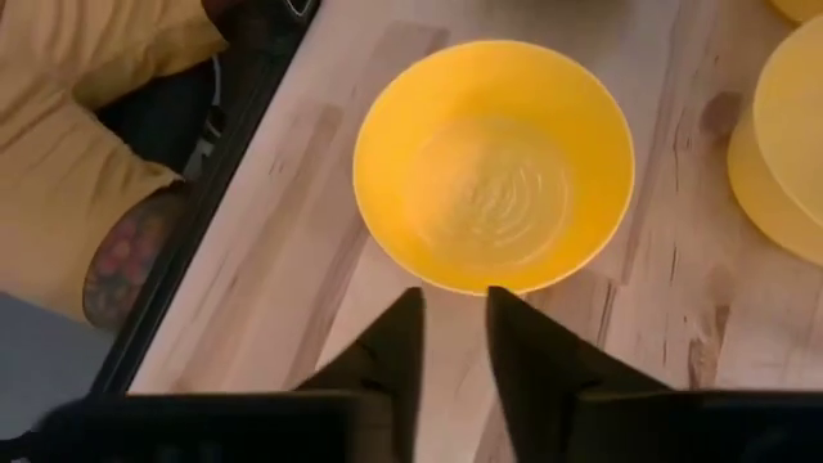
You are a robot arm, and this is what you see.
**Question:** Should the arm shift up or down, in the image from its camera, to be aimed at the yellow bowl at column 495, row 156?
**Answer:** Up

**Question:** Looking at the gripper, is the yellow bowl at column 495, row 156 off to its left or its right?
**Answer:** Right

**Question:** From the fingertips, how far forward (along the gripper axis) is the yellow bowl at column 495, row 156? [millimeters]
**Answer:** 130 millimeters

